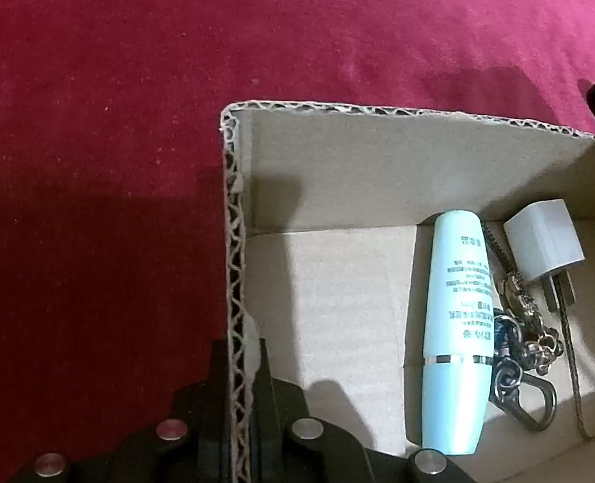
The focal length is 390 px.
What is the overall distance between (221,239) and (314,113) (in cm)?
7.1

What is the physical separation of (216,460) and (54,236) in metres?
0.118

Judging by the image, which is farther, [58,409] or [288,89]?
[288,89]

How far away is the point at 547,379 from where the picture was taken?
141mm

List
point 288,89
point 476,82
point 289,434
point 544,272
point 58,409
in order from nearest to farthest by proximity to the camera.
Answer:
1. point 289,434
2. point 58,409
3. point 544,272
4. point 288,89
5. point 476,82

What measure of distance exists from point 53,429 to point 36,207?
0.093m

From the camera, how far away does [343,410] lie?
0.421 feet

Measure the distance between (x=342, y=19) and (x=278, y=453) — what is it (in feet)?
0.742

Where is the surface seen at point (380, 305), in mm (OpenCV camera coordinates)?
(32, 24, 145)

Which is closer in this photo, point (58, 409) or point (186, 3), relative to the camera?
point (58, 409)

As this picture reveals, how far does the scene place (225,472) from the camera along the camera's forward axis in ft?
0.216

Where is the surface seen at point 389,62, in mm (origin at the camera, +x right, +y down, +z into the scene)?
(53, -99, 199)

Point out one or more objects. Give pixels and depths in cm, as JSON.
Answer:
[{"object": "red velvet seat", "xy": [49, 127], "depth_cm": 15.8}]

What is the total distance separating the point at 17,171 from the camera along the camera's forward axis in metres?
0.147

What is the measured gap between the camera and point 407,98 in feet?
0.621

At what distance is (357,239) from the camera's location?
0.502 ft

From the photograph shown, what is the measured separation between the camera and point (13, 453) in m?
0.103

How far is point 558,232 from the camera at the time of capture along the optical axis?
14.3cm
